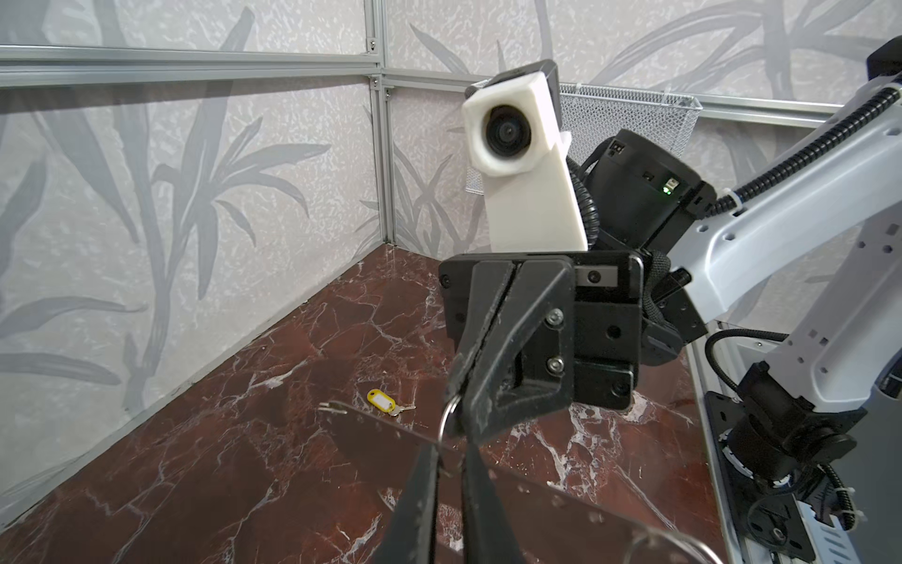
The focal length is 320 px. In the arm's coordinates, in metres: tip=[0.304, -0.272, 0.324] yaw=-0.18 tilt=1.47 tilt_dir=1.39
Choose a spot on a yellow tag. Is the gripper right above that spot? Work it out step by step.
Yellow tag: pixel (380, 400)
Going straight down, the gripper lands: below the image
Gap right in the image ≈ -0.087 m
Gap up in the image ≈ 0.257 m
Image right, in the arm's axes = (cos(yaw), sin(yaw)) = (cos(-0.18), sin(-0.18)) = (0.984, -0.179)
Image up, in the arm's axes = (-sin(yaw), cos(yaw)) = (0.179, 0.984)
Move = gap right · image right + gap up · image up = -0.087 · (0.984, -0.179) + 0.257 · (0.179, 0.984) = (-0.040, 0.268) m
New position = tip + move = (0.304, -0.272) + (-0.040, 0.268) = (0.264, -0.004) m
Distance to move = √((-0.040)² + 0.268²) = 0.271 m
Lined up (within 0.02 m)? 0.271 ≥ 0.02, so no
